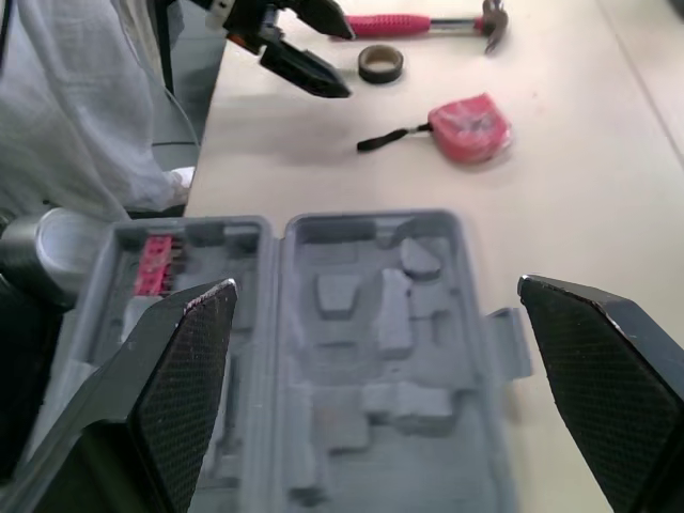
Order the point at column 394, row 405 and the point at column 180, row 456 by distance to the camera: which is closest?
The point at column 180, row 456
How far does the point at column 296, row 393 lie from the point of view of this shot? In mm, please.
231 mm
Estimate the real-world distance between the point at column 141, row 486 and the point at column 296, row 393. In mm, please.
176 mm
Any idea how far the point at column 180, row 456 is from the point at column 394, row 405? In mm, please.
177 mm
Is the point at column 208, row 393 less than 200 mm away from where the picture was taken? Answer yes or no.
Yes
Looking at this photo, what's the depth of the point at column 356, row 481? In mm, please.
217 mm
